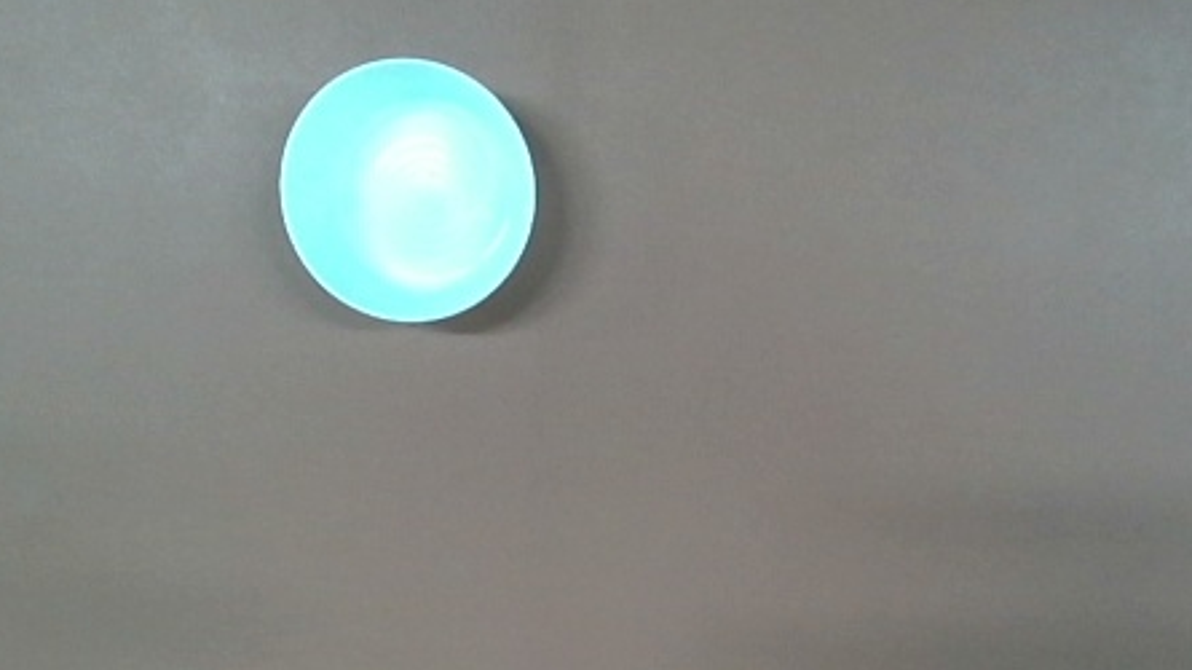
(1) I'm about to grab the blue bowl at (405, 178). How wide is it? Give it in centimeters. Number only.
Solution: 11.9
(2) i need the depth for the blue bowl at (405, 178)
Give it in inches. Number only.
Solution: 20.0
